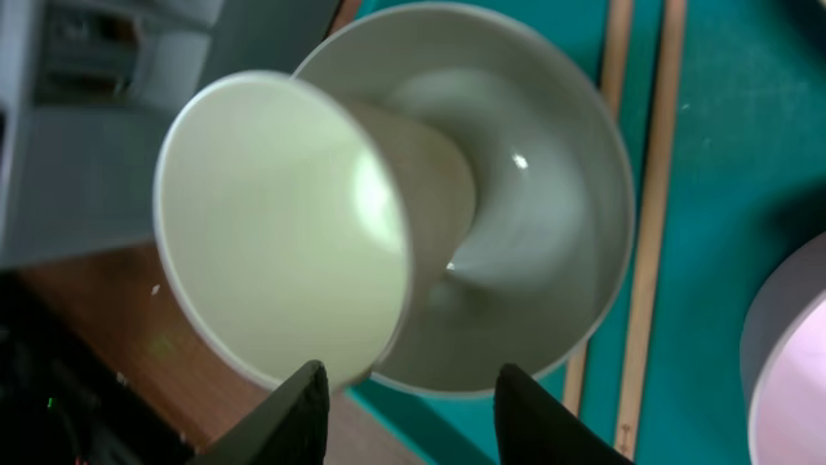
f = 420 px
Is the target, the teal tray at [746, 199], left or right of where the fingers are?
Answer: For the teal tray at [746, 199], it's right.
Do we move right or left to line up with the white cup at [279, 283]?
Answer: Left, judging by the image.
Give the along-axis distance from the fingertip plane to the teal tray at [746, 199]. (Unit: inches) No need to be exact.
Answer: 2 in or so.
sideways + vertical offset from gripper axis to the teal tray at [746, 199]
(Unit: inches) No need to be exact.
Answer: Go 4 in right and 1 in up.
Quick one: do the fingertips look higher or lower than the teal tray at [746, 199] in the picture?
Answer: In the picture, the fingertips appear lower than the teal tray at [746, 199].
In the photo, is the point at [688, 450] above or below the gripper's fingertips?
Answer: In the photo, the point at [688, 450] is below the gripper's fingertips.
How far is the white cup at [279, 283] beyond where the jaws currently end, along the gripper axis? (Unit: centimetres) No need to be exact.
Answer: Roughly 3 cm ahead of the tips.
